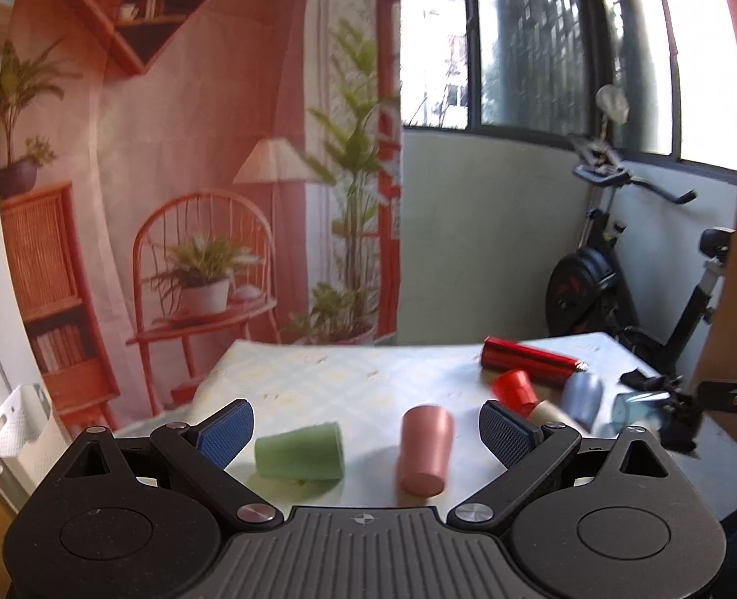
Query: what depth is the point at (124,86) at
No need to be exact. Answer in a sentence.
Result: That's 0.6 m.
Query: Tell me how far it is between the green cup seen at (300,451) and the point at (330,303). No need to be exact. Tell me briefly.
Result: 0.8 m
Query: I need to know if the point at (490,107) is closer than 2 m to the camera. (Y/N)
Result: Y.
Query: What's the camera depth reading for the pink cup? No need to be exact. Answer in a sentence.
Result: I'd say 0.4 m.
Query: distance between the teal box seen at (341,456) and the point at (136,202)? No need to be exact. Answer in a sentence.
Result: The camera can't see the teal box from here.
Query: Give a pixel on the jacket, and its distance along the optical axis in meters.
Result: No jacket in view, so I can't say.
